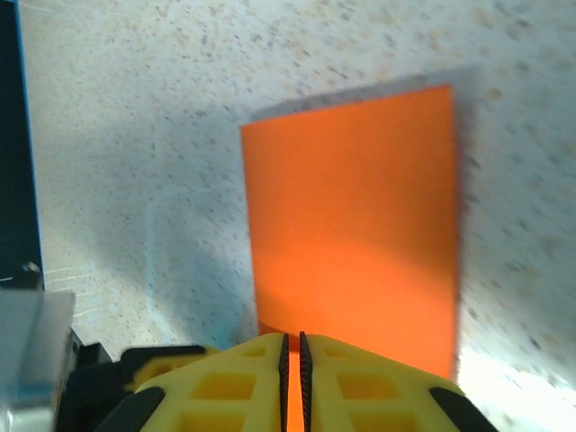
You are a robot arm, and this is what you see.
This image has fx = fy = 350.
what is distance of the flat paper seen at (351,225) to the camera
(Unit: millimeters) 135 millimeters.
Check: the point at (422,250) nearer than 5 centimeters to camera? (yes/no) No.
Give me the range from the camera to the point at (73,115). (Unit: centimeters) 36.4 centimeters.
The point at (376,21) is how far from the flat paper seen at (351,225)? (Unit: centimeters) 7.2 centimeters.
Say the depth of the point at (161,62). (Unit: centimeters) 22.4 centimeters.
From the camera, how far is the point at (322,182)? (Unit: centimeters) 14.3 centimeters.
